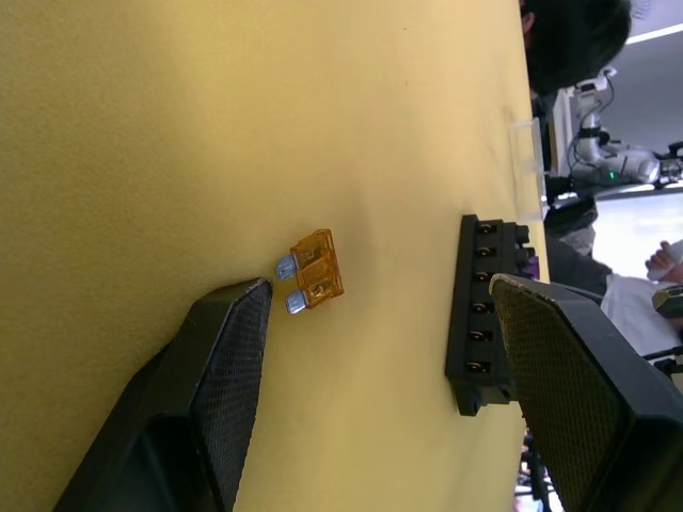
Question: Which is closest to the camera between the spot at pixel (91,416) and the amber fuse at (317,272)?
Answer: Closer: the spot at pixel (91,416)

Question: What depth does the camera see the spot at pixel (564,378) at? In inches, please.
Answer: The spot at pixel (564,378) sits about 2.6 inches away.

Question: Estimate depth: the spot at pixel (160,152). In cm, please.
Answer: About 7.9 centimetres from the camera.

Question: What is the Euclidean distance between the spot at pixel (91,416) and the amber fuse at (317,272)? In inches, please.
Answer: Roughly 2.2 inches.

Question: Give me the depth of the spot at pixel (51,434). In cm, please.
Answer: It's roughly 6.2 centimetres from the lens.

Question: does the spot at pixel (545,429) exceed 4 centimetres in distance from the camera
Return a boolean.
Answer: true

